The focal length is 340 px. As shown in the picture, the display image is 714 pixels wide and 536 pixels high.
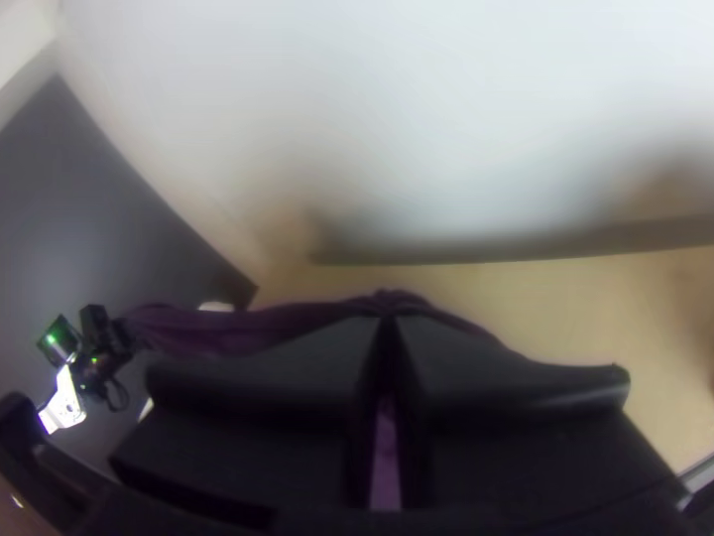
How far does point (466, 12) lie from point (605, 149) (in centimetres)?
25.9

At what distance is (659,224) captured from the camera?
384 millimetres

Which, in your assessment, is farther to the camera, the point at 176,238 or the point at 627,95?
the point at 176,238

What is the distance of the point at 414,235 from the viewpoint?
2.329 feet

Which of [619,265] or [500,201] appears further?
[500,201]

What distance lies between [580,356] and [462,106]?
0.353 meters

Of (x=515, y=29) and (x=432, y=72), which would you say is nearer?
(x=515, y=29)

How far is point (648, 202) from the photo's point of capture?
0.370 metres

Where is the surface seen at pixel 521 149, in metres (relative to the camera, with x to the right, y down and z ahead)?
(0.232, -0.165, 0.422)

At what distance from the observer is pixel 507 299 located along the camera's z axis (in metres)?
0.422

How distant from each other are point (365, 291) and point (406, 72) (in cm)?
37.9

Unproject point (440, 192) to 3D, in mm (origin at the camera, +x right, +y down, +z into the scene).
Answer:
(145, -131, 570)

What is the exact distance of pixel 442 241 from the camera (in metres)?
0.682

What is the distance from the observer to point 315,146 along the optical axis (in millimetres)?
613

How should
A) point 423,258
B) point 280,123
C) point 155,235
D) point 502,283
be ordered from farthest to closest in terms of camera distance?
point 155,235
point 423,258
point 280,123
point 502,283

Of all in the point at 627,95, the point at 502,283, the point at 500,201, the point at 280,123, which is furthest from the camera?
the point at 280,123

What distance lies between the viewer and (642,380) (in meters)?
0.241

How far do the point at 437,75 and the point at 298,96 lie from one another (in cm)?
25.1

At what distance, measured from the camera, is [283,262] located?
3.862 ft

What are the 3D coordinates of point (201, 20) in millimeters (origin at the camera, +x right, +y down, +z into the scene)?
(-298, -430, 448)

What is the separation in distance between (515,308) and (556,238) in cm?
21.7

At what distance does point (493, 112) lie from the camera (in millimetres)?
394

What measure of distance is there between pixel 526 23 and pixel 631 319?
35.6cm
